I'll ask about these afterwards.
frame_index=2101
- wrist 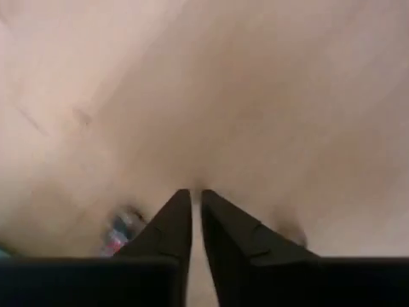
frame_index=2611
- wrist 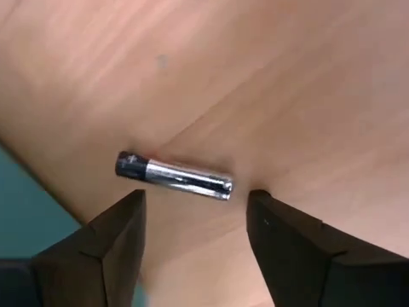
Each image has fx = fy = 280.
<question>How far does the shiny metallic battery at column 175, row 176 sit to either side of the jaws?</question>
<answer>Left 0.8 centimetres</answer>
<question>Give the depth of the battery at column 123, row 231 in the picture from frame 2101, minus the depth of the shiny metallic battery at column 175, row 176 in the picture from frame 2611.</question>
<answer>2.0 centimetres</answer>
